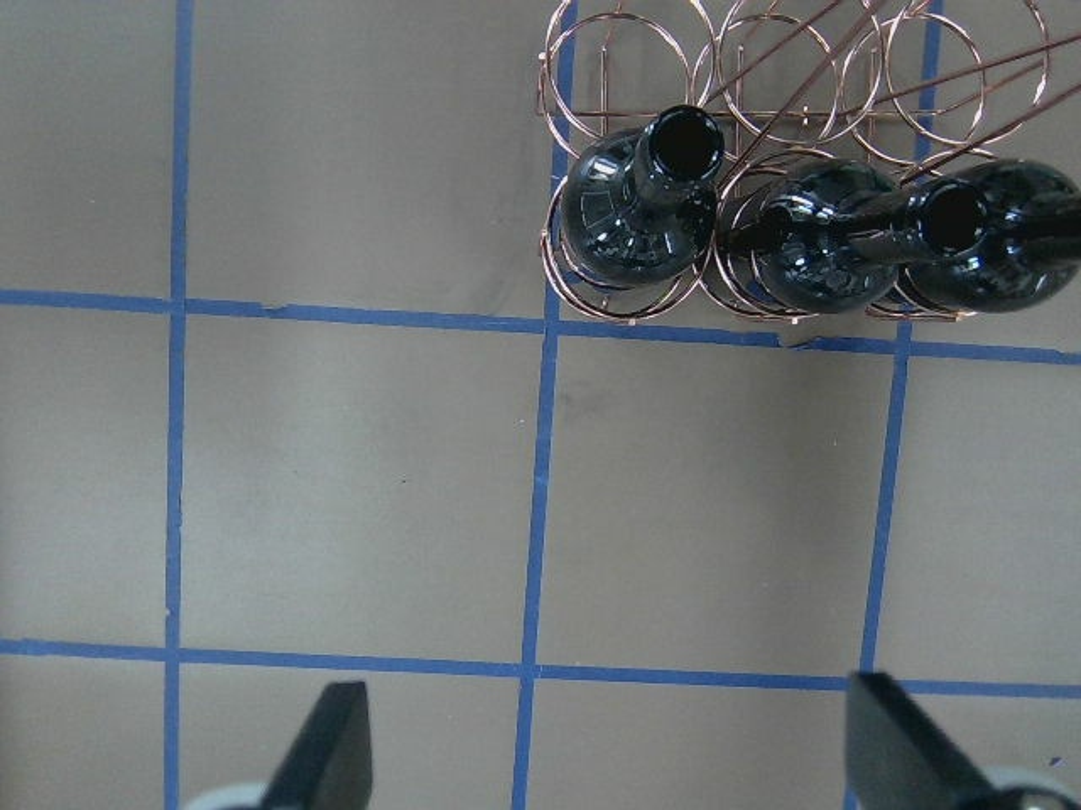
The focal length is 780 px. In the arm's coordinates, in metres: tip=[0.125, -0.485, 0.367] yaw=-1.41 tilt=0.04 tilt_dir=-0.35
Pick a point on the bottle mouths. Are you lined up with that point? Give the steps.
Bottle mouths: at (683, 145)
Going straight down, the gripper lands at: (553, 459)
Gap right in the picture ≈ 0.039 m
Gap up in the picture ≈ 0.140 m
Picture right, in the arm's axes = (cos(yaw), sin(yaw)) = (cos(-1.41), sin(-1.41)) = (0.160, -0.987)
Picture up, in the arm's axes = (-sin(yaw), cos(yaw)) = (0.987, 0.160)
Move = gap right × picture right + gap up × picture up = 0.039 × (0.160, -0.987) + 0.140 × (0.987, 0.160) = (0.144, -0.016) m
New position = tip + move = (0.125, -0.485) + (0.144, -0.016) = (0.269, -0.501) m
Length of the move = √(0.144² + (-0.016)²) = 0.145 m
Lined up (within 0.02 m)? 0.145 ≥ 0.02, so no
